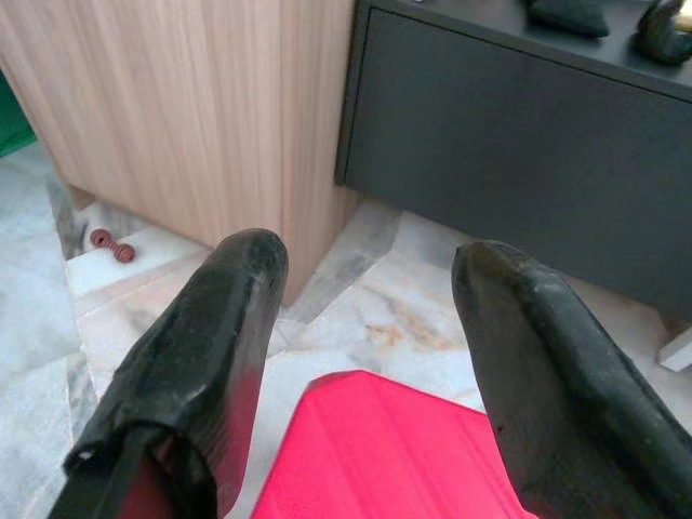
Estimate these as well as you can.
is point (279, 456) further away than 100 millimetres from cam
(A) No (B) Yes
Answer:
B
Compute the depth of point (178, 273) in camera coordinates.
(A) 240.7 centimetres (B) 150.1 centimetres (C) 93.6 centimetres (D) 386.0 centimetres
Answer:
C
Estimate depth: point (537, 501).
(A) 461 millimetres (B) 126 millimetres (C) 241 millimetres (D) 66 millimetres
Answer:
D
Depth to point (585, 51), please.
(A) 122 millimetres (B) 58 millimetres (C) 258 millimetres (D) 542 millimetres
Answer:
D
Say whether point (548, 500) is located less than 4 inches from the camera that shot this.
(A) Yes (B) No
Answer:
A
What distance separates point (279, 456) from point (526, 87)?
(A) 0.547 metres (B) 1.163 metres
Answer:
A
